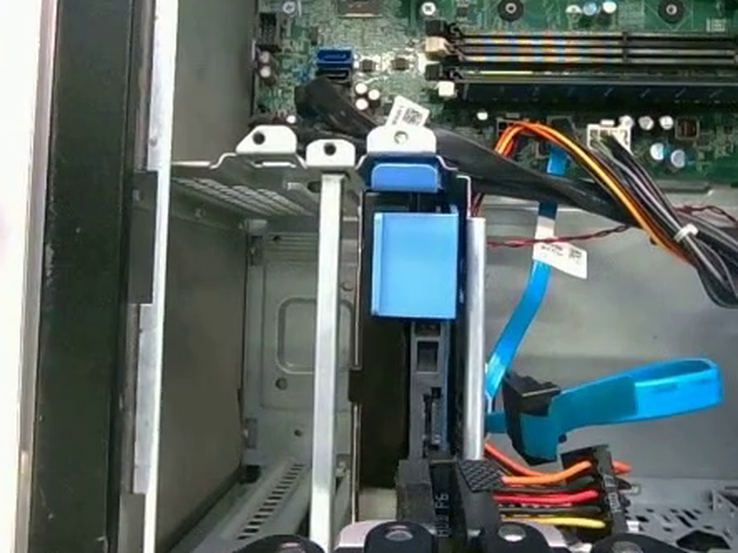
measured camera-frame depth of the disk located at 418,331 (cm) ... 16.8
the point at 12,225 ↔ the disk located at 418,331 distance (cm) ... 26.4
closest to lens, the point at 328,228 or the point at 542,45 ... point at 328,228
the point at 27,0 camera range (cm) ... 34.3
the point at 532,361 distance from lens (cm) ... 31.7
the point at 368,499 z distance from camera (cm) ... 16.9
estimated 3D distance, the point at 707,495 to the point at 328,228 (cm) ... 24.3
